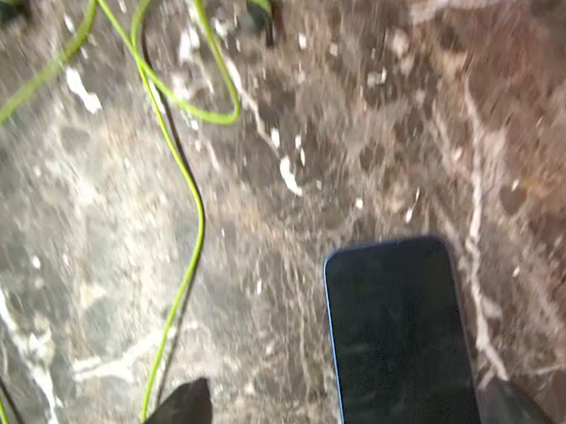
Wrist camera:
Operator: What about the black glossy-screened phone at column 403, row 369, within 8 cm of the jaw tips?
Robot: no
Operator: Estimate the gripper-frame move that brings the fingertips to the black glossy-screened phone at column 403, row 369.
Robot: right by 3.1 cm / down by 9.0 cm / forward by 8.2 cm
